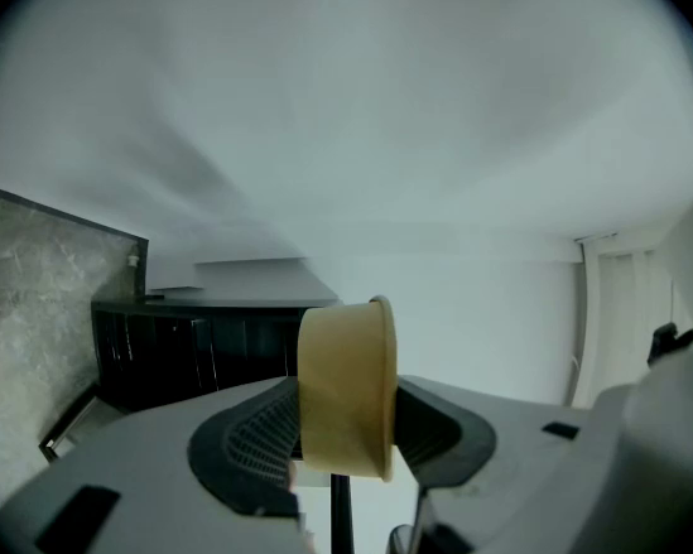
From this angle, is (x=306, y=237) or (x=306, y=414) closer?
(x=306, y=414)

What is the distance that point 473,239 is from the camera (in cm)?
76.1

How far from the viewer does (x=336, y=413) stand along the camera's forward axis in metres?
0.092

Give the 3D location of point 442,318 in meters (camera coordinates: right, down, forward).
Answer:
(0.419, 0.181, 0.774)

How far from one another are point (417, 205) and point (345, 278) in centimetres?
37.9

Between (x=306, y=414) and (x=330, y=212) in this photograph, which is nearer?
(x=306, y=414)

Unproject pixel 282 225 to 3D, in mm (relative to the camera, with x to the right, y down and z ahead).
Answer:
(-256, -208, 722)

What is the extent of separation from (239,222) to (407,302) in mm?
769

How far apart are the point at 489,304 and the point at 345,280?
27.31 inches

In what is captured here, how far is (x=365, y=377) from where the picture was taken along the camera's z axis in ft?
0.310

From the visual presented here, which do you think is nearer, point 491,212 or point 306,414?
point 306,414

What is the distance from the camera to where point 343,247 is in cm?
73.7

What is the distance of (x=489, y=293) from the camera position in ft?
2.576

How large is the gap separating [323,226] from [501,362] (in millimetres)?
1103

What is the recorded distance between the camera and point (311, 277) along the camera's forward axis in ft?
2.426

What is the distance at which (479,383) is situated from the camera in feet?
2.550

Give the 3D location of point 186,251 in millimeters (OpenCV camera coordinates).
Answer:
(-721, -117, 700)

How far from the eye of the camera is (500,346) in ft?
2.578

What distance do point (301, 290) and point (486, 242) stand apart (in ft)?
2.797

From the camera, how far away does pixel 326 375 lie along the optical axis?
98 mm

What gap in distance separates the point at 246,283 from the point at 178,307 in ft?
1.043
